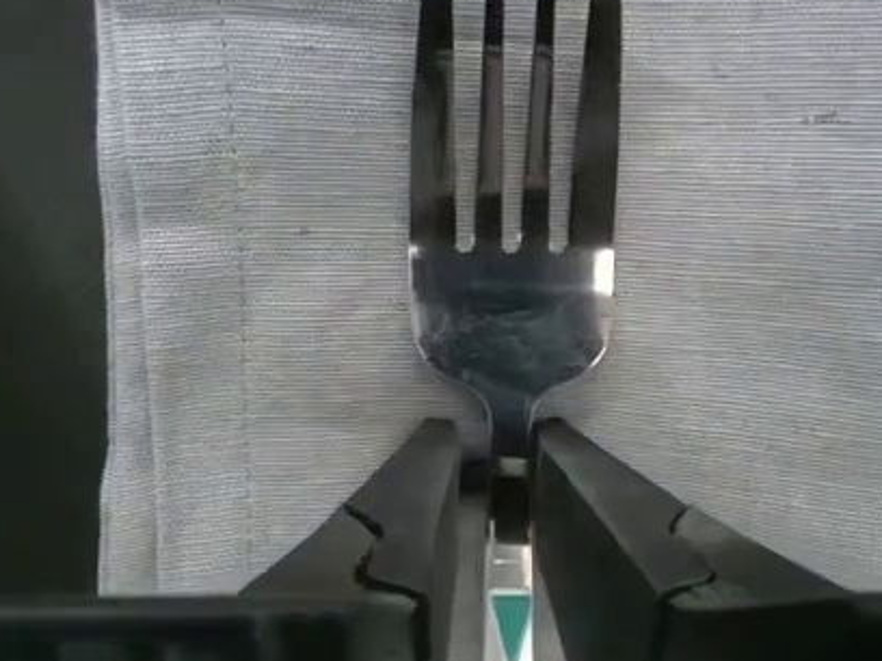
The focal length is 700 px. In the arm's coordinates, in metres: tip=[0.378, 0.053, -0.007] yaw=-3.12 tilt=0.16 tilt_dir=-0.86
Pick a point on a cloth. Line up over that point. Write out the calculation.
Cloth: at (792, 275)
Where the gripper would land: (508, 460)
Offset right in the image ≈ 0.042 m
Offset up in the image ≈ 0.029 m
Image right, in the arm's axes = (cos(yaw), sin(yaw)) = (cos(-3.12), sin(-3.12)) = (-1.000, -0.022)
Image up, in the arm's axes = (-sin(yaw), cos(yaw)) = (0.022, -1.000)
Move = offset right × image right + offset up × image up = 0.042 × (-1.000, -0.022) + 0.029 × (0.022, -1.000) = (-0.041, -0.030) m
Target = tip + move = (0.378, 0.053) + (-0.041, -0.030) = (0.337, 0.023) m
Distance to move = √((-0.041)² + (-0.030)²) = 0.051 m
Lined up before moving (within 0.02 m)? 0.051 ≥ 0.02, so no
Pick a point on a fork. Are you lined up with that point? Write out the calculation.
Fork: at (509, 307)
Where the gripper would land: (508, 460)
Offset right in the image ≈ 0.000 m
Offset up in the image ≈ 0.025 m
Image right, in the arm's axes = (cos(yaw), sin(yaw)) = (cos(-3.12), sin(-3.12)) = (-1.000, -0.022)
Image up, in the arm's axes = (-sin(yaw), cos(yaw)) = (0.022, -1.000)
Move = offset right × image right + offset up × image up = 0.000 × (-1.000, -0.022) + 0.025 × (0.022, -1.000) = (0.001, -0.025) m
Target = tip + move = (0.378, 0.053) + (0.001, -0.025) = (0.379, 0.028) m
Distance to move = √(0.001² + (-0.025)²) = 0.025 m
Lined up (within 0.02 m)? 0.025 ≥ 0.02, so no
